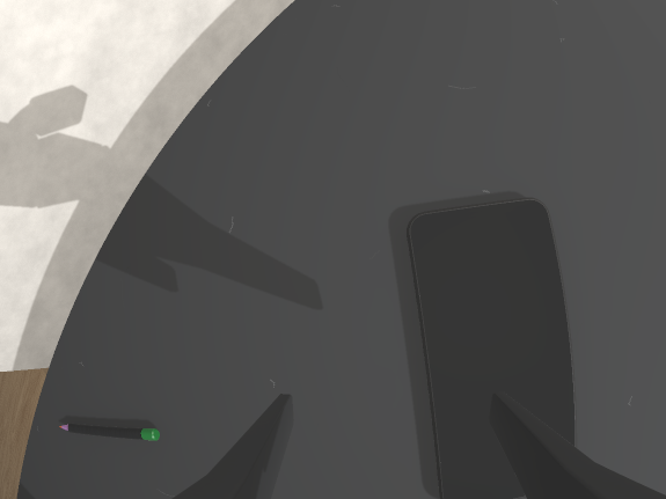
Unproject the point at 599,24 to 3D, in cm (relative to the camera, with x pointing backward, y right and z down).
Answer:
(-17.6, 19.1, -17.2)

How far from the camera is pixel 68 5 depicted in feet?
0.85

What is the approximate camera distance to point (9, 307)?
39.7 centimetres

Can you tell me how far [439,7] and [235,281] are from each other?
22.7 cm

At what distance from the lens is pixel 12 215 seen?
345 mm

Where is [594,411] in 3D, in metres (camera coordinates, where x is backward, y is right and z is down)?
(-0.142, 0.140, 0.087)

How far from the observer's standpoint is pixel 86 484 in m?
0.20

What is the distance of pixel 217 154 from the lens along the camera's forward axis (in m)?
0.22

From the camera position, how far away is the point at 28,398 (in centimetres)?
100.6

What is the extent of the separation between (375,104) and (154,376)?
0.22 m

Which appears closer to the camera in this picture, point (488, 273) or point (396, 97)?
point (488, 273)

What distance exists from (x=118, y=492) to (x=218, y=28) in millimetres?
581

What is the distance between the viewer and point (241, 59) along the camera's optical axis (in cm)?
22.9

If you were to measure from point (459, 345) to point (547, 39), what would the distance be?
0.685 feet

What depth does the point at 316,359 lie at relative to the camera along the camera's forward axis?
18.1 centimetres

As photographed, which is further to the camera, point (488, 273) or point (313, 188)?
point (313, 188)

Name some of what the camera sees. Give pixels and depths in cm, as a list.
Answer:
- pen [114, 432]: 19.5 cm
